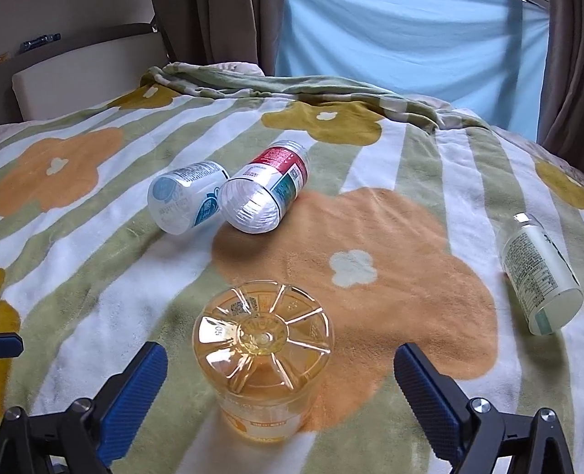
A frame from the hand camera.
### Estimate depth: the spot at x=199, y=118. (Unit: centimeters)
~54.1cm.

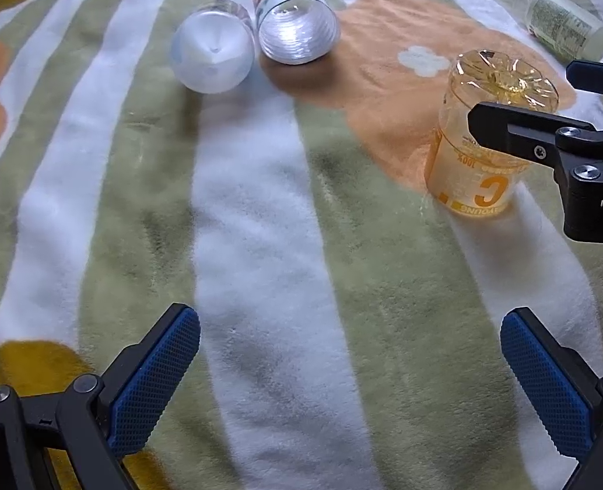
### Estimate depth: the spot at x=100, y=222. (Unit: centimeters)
~19.2cm.

